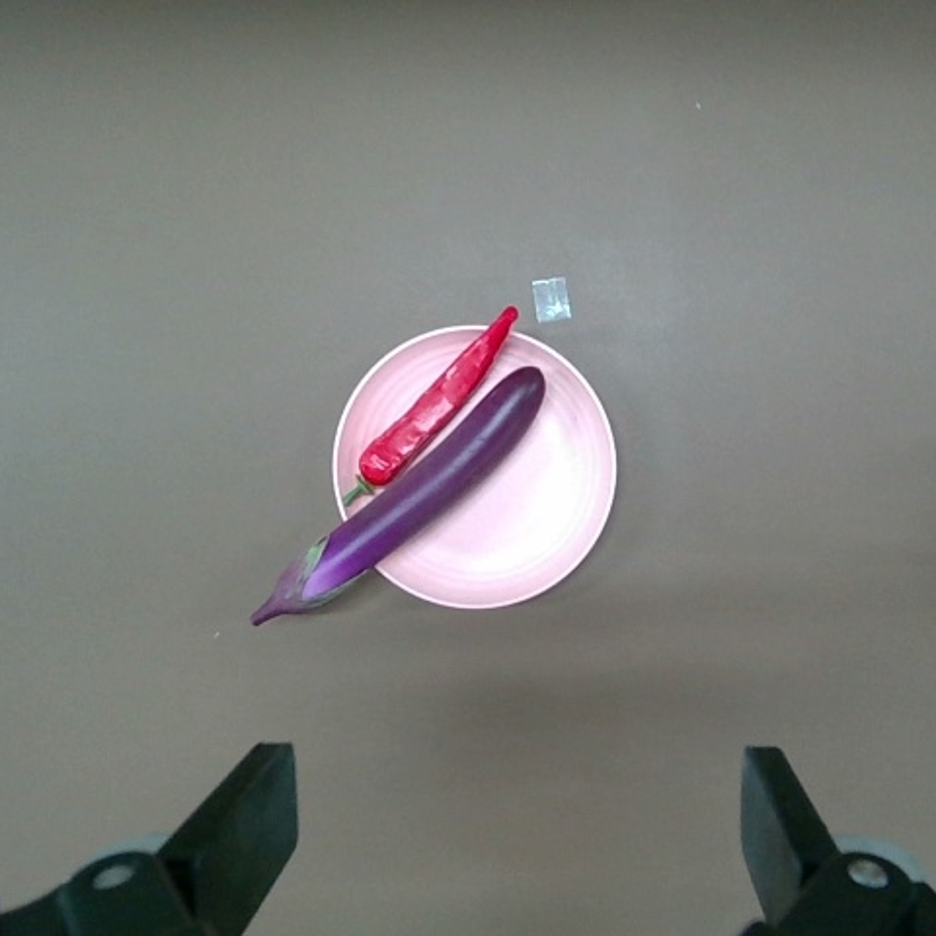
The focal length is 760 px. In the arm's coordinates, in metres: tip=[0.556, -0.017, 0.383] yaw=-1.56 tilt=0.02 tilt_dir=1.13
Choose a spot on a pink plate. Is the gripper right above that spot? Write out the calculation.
Pink plate: at (535, 517)
Where the gripper would land: (563, 521)
Offset right in the picture: about -0.021 m
Offset up in the picture: about 0.002 m
Picture right, in the arm's axes = (cos(yaw), sin(yaw)) = (cos(-1.56), sin(-1.56)) = (0.011, -1.000)
Picture up, in the arm's axes = (-sin(yaw), cos(yaw)) = (1.000, 0.011)
Move = offset right * picture right + offset up * picture up = -0.021 * (0.011, -1.000) + 0.002 * (1.000, 0.011) = (0.002, 0.021) m
Target = tip + move = (0.556, -0.017) + (0.002, 0.021) = (0.558, 0.004) m
Distance to move = sqrt(0.002^2 + 0.021^2) = 0.021 m
Lined up (within 0.02 m)? 0.021 >= 0.02, so no
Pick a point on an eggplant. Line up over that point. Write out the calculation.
Eggplant: at (428, 488)
Where the gripper would land: (563, 521)
Offset right in the picture: about -0.088 m
Offset up in the picture: about 0.029 m
Picture right, in the arm's axes = (cos(yaw), sin(yaw)) = (cos(-1.56), sin(-1.56)) = (0.011, -1.000)
Picture up, in the arm's axes = (-sin(yaw), cos(yaw)) = (1.000, 0.011)
Move = offset right * picture right + offset up * picture up = -0.088 * (0.011, -1.000) + 0.029 * (1.000, 0.011) = (0.028, 0.088) m
Target = tip + move = (0.556, -0.017) + (0.028, 0.088) = (0.584, 0.071) m
Distance to move = sqrt(0.028^2 + 0.088^2) = 0.092 m
Lined up before moving (within 0.02 m)? 0.092 >= 0.02, so no
